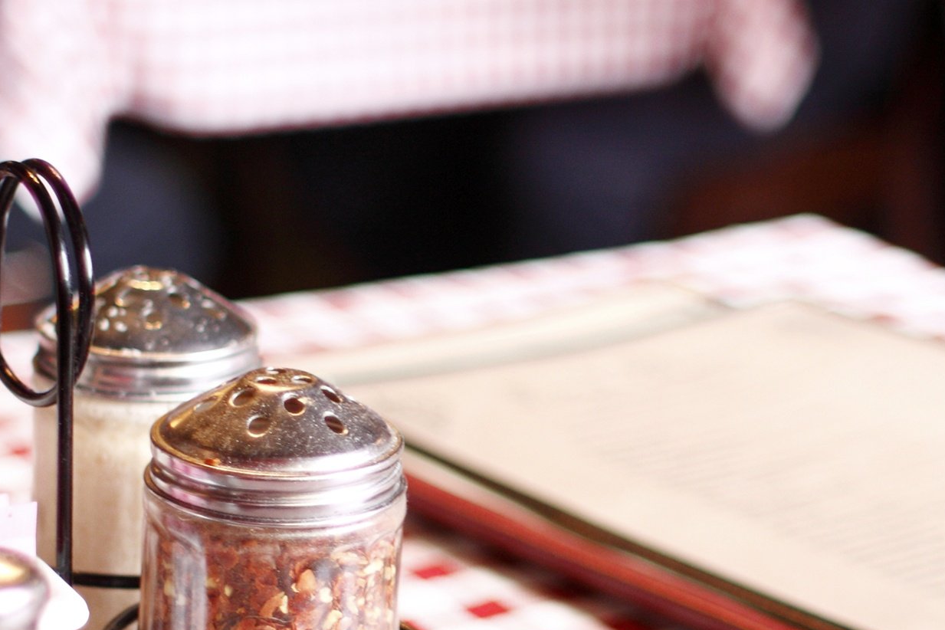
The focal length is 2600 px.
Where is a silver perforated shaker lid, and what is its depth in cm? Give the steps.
Position in the image: (277, 453)
Edges: (154, 445), (399, 458)
Apparent size = √((399 − 154)² + (458 − 445)²) = 245 px
Physical size ≈ 6.3 cm
Distance = focal length × physical size / apparent size = 2600 × 6.3 / 245 = 66.9 cm
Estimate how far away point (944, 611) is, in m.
0.857
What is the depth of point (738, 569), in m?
0.880
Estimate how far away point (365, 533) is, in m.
0.679
